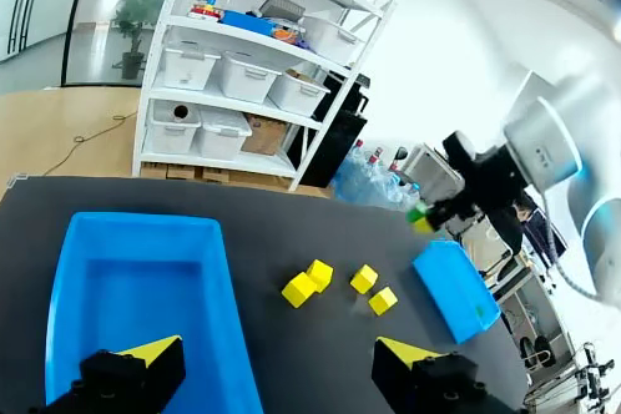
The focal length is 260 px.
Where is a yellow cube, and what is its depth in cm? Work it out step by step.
Pixel: (303, 286)
Edges: (288, 300), (310, 278)
Span in the image = √((310 - 288)² + (300 - 278)²) = 31 px
Actual span ≈ 4.1 cm
Distance = focal length × actual span / span in the image = 260 × 4.1 / 31 = 34.4 cm
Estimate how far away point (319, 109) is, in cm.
159.9
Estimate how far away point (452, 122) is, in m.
2.22
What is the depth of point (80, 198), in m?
0.30
